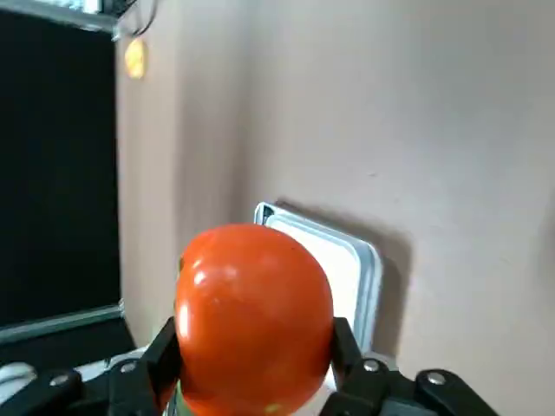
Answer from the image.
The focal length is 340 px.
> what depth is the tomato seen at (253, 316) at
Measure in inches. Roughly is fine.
Roughly 4 inches.
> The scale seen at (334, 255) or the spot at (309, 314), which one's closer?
I'd say the spot at (309, 314).
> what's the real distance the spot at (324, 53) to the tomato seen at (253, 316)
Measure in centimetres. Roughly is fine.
Around 31 centimetres.
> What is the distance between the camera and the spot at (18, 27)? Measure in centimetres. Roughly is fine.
Its depth is about 100 centimetres.
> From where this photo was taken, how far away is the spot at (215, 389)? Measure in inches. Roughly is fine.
It's 4 inches away.
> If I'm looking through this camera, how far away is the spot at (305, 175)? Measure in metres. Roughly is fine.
The spot at (305, 175) sits about 0.39 metres away.
